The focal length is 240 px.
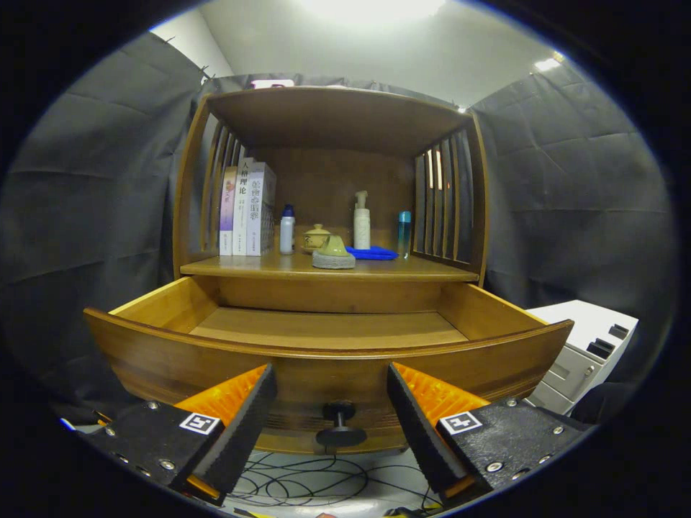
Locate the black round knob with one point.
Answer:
(341,422)

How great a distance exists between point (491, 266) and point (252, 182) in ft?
3.820

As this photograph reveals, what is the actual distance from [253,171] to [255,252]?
0.218 metres

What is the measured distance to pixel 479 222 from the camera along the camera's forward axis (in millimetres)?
380

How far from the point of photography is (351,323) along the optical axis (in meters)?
0.418

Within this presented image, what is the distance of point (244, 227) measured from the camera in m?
0.498

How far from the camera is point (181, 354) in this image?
129 millimetres

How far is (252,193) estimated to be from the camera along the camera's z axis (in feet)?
1.591

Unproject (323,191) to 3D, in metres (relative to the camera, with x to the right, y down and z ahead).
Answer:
(-0.063, -0.232, 0.671)

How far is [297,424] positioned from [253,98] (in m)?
0.555

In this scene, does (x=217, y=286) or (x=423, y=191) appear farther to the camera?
(x=423, y=191)

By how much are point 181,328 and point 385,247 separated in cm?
59.4

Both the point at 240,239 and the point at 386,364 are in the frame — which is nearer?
the point at 386,364

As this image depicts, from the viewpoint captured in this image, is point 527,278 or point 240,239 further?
point 527,278

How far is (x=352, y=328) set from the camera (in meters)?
0.398

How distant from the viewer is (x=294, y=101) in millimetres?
352

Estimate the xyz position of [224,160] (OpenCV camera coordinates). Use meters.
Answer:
(-0.276, -0.267, 0.452)

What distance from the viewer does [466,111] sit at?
1.130ft
